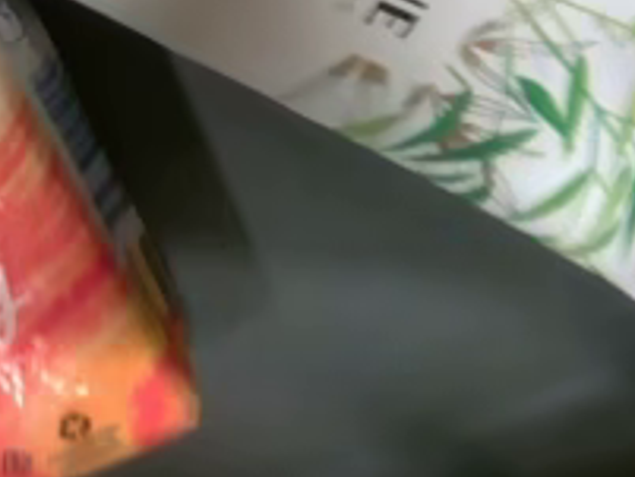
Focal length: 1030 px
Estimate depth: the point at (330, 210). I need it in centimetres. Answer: 16.1
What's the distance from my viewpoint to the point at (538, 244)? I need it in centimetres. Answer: 16.7
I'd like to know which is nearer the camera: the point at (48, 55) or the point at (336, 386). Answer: point at (48, 55)
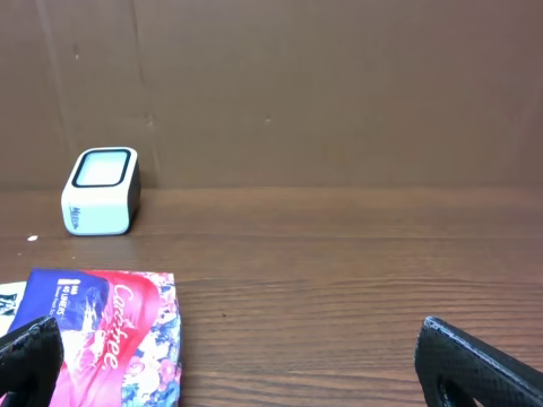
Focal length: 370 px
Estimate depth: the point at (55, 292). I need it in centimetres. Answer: 26.3
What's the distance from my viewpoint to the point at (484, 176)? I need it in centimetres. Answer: 65.9
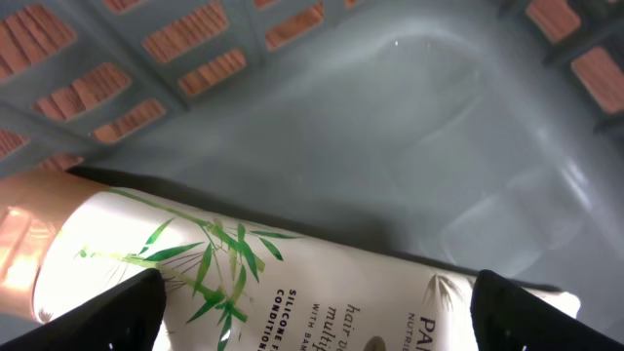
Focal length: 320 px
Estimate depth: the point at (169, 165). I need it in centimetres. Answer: 14.2
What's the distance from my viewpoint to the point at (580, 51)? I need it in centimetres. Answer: 12.8
